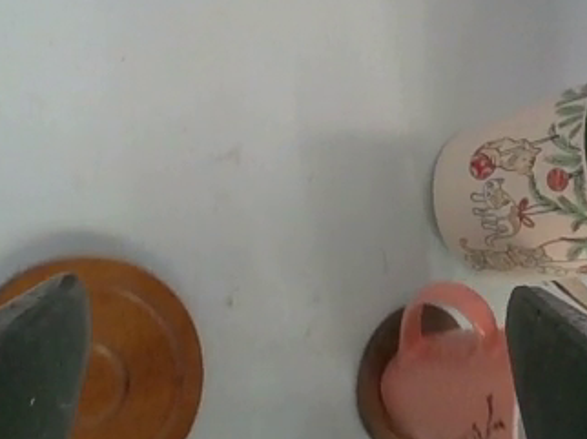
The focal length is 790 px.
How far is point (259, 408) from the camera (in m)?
0.395
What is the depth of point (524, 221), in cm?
41.5
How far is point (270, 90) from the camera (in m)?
0.403
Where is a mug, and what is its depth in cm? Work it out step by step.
Position in the image: (567, 188)
Opposite edges: (555, 100), (582, 273)
Size in pixels = sqrt((582 - 555)**2 + (273 - 100)**2) = 175 px
Real size ~ 9.1 cm
Depth = focal length * real size / size in pixels = 790 * 9.1 / 175 = 41.1 cm
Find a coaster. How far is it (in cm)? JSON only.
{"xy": [139, 403], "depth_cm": 34.7}
